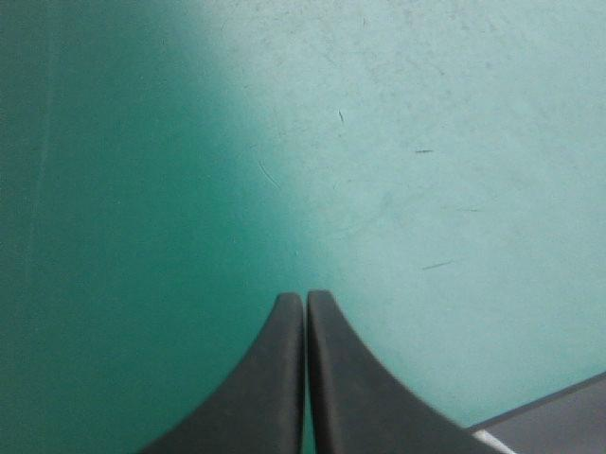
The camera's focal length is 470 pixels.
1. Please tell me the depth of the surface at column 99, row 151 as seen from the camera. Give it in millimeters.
286mm
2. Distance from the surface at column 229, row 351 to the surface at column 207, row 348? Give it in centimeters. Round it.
1cm
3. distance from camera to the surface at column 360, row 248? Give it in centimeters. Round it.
24cm
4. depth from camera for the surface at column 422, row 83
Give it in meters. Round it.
0.27m
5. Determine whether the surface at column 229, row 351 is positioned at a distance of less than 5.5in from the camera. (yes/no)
no
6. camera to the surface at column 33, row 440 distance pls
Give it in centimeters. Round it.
23cm
